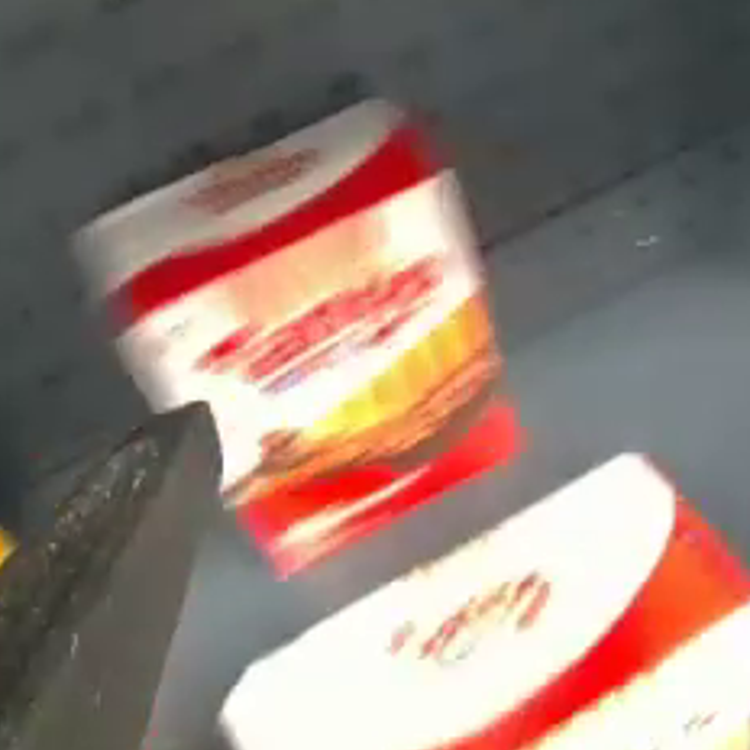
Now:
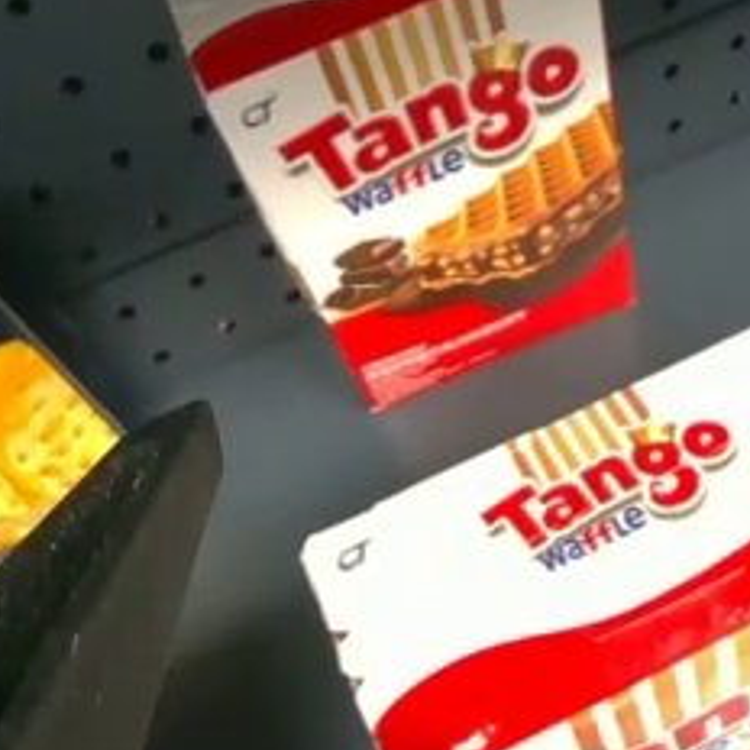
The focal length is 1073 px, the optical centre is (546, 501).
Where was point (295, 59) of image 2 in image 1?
[208, 285]
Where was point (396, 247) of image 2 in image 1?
[293, 436]
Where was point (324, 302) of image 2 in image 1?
[240, 483]
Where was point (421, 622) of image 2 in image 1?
[340, 733]
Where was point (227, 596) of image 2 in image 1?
[172, 745]
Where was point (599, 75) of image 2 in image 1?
[465, 275]
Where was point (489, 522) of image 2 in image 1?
[389, 649]
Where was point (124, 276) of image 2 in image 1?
[65, 466]
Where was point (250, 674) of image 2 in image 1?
out of view
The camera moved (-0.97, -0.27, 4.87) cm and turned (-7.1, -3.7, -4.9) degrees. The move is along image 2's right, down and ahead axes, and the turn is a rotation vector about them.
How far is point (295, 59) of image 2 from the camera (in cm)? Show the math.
In image 1: (208, 285)
Lens distortion: small
Without the rotation = (208, 285) rotated by (7.1, 3.7, 4.9) degrees = (298, 122)
Shift in y = 122 − 59 = 63 px
Pixels from centre = 122 − 501 = -379 px
Depth = (focal length × move down − pixels from centre × move ahead) ÷ shift = (1073 × (-0.27) − (-379) × 4.87) ÷ 63 = (-289.71 − (-1845.73)) ÷ 63 = 1556.02 ÷ 63 = 24.7 cm
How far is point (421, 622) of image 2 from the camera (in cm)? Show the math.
In image 1: (340, 733)
Lens distortion: small
Without the rotation = (340, 733) rotated by (7.1, 3.7, 4.9) degrees = (401, 580)
Shift in y = 580 − 622 = -42 px
Pixels from centre = 580 − 501 = 79 px
Depth = (focal length × move down − pixels from centre × move ahead) ÷ shift = (1073 × (-0.27) − 79 × 4.87) ÷ (-42) = (-289.71 − 384.73) ÷ (-42) = -674.44 ÷ (-42) = 16.1 cm
